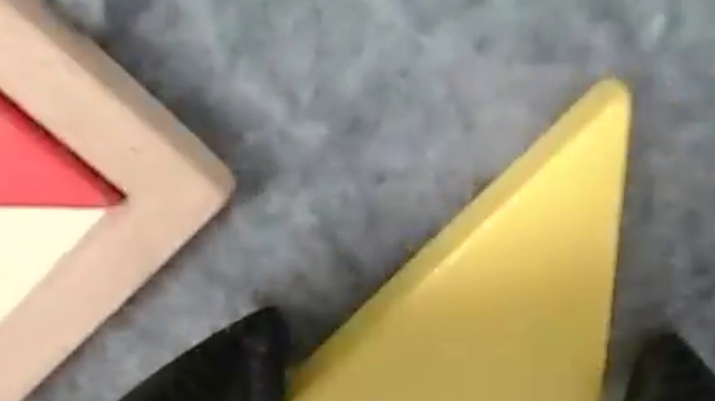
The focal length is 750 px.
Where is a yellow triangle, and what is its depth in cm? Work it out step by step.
Location: (455, 395)
Edge pixels: (351, 320), (605, 346)
Apparent size = sqrt((605 - 351)^2 + (346 - 320)^2) = 255 px
True size ≈ 3.7 cm
Depth = focal length * true size / apparent size = 750 * 3.7 / 255 = 10.9 cm
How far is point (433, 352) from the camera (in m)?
0.11
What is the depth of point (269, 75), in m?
0.10
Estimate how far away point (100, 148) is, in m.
0.09
